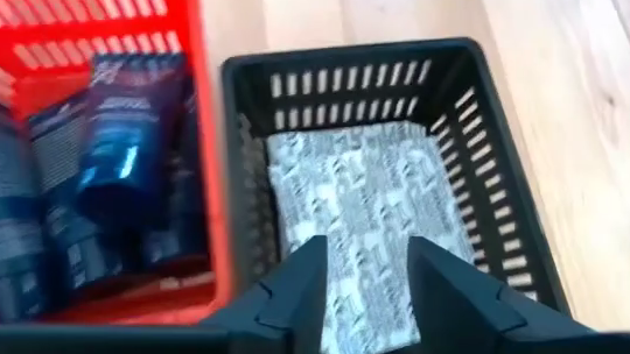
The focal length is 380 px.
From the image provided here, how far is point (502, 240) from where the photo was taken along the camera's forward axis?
0.151 m

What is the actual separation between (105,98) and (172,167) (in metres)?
0.040

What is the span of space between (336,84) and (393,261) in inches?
3.35

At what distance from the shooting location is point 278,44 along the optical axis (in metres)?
0.223

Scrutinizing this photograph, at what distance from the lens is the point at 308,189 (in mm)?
175

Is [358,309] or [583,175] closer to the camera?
[358,309]

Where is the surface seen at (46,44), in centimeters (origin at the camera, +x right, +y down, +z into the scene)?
(-13.0, -6.4, 18.9)

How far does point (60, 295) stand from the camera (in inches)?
5.92

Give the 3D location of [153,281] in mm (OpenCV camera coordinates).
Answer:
(-65, 42, 154)

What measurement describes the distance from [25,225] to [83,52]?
0.094 metres

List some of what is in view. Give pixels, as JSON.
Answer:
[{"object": "small black mesh plastic basket", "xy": [501, 195]}, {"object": "small red mesh plastic basket", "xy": [207, 112]}]

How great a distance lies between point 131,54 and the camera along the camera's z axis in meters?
0.193

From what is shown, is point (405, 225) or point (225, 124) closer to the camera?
point (225, 124)

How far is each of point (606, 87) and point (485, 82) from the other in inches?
5.12

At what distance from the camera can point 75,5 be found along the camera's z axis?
0.574 ft

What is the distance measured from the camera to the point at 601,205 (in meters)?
0.200

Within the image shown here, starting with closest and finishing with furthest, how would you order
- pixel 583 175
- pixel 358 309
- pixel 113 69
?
pixel 358 309 → pixel 113 69 → pixel 583 175

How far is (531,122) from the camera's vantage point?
0.215 meters
